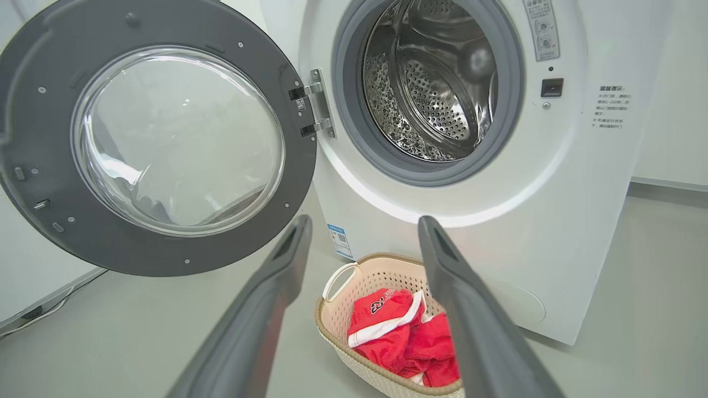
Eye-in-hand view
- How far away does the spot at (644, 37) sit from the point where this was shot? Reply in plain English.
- Along the camera's viewing axis, the spot at (644, 37) is 23.8 cm out.
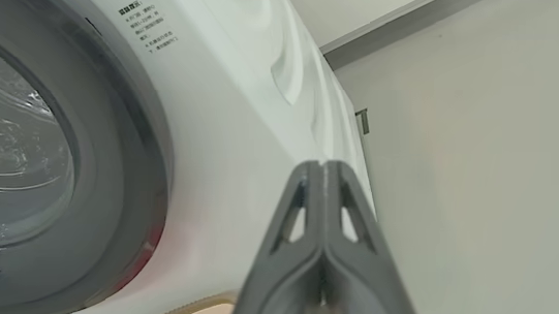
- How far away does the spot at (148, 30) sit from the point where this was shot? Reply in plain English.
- Along the camera's viewing axis, the spot at (148, 30) is 45.2 cm out.
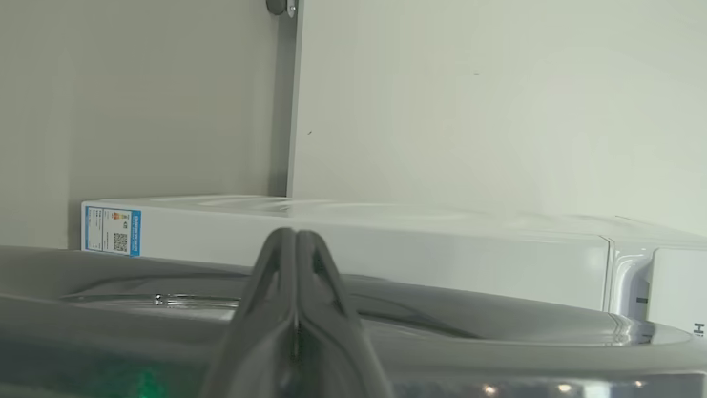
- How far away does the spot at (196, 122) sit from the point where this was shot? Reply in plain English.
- Along the camera's viewing axis, the spot at (196, 122) is 86.4 cm out.
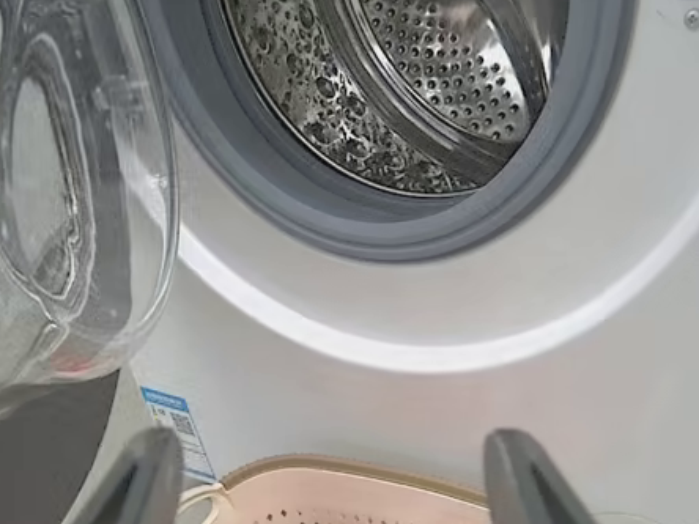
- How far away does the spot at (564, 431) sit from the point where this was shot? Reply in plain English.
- Along the camera's viewing axis, the spot at (564, 431) is 52.2 cm out.
